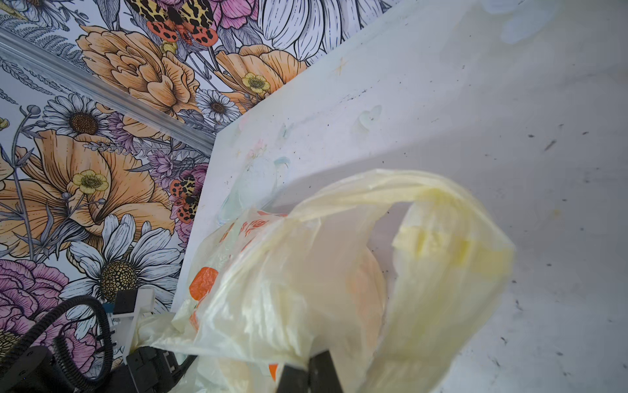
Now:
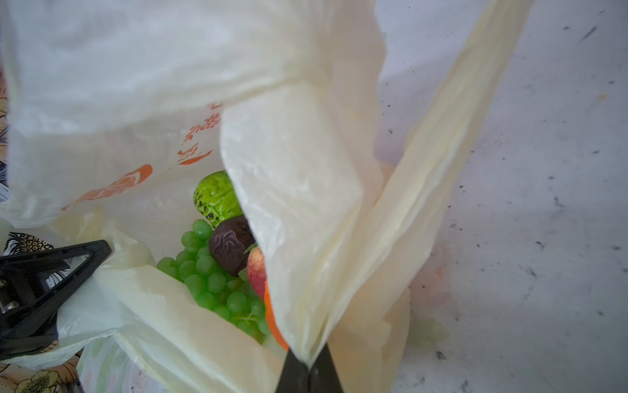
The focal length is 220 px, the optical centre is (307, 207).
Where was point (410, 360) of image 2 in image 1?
out of view
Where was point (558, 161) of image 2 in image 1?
[520, 268]
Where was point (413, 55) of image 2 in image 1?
[405, 136]
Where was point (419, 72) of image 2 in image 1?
[411, 155]
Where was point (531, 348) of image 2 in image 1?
out of view
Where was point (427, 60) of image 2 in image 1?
[417, 143]
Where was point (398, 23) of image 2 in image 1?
[392, 97]
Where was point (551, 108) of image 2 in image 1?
[516, 215]
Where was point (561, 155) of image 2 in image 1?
[522, 262]
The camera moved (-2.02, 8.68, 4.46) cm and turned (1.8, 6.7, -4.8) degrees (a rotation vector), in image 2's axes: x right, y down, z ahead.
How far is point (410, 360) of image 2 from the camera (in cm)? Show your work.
Match in image 1: out of view, so can't triangulate
Depth by eye ≈ 14.4 cm
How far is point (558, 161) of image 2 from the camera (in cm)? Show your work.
Match in image 1: (520, 268)
Lens distortion: small
Corrected for the turn = (520, 268) rotated by (-1.8, -6.7, 4.8) degrees = (471, 284)
Shift in y = 284 - 161 = 123 px
Pixels from centre = 284 - 207 = 77 px
Depth = (focal length × move down - pixels from centre × move ahead) / shift = (220 × 8.68 - 77 × 4.46) / 123 = (1909.6 - 343.42) / 123 = 1566.18 / 123 = 12.7 cm
